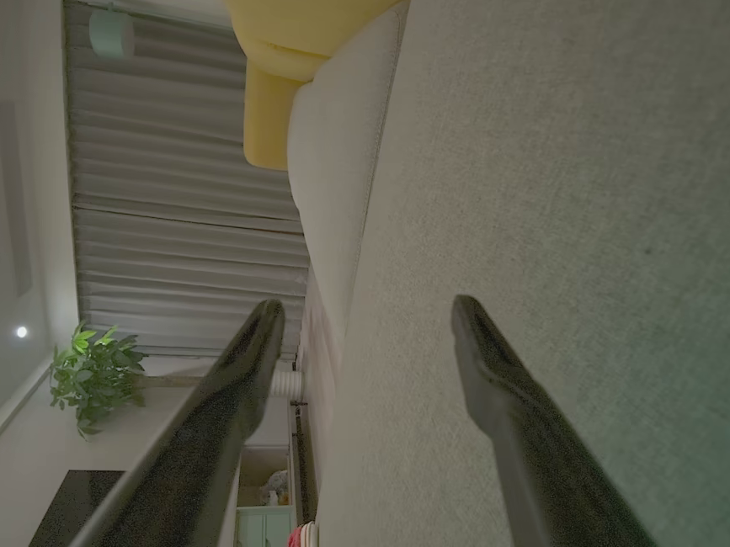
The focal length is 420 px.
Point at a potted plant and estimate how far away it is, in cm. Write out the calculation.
Location: (97, 369)
Endpoints: (96, 433), (98, 338)
Apparent size = √((98 − 96)² + (433 − 338)²) = 95 px
Actual size ≈ 73.0 cm
Depth = focal length × actual size / apparent size = 420 × 73.0 / 95 = 322.7 cm
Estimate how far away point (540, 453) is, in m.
0.065
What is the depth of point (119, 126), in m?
3.370
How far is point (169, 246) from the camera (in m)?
3.792
